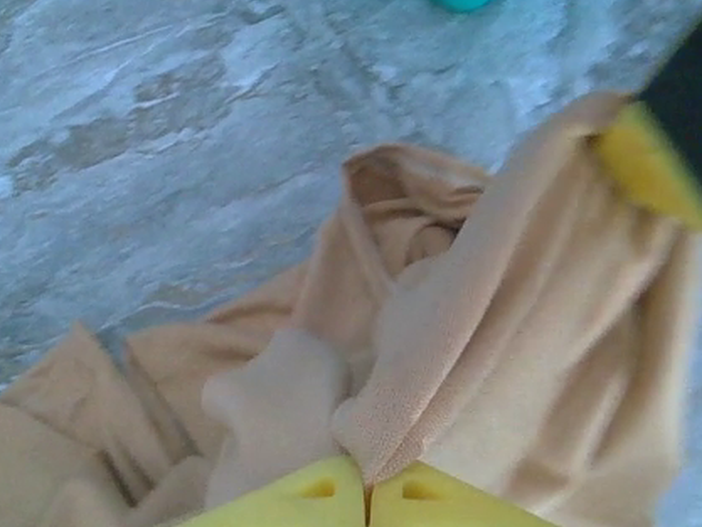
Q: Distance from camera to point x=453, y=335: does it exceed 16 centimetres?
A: No.
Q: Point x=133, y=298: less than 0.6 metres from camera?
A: Yes.
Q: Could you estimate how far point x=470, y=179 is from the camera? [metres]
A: Close to 0.277 metres.
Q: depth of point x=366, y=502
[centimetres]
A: It's roughly 7.7 centimetres from the lens.
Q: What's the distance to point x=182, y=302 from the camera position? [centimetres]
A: 29.4 centimetres.
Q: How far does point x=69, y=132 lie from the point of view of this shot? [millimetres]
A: About 327 millimetres from the camera.
